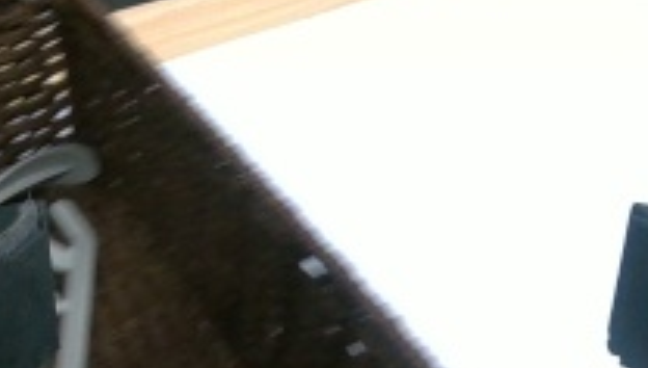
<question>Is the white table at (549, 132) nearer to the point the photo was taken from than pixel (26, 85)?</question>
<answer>no</answer>
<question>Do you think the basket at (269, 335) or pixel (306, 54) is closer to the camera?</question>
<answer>the basket at (269, 335)</answer>
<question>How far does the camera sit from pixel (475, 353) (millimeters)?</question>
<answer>343 mm</answer>
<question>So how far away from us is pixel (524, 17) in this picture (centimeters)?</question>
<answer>57.7 cm</answer>
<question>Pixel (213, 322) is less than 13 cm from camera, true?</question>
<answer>no</answer>
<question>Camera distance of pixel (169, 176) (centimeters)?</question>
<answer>28.2 cm</answer>
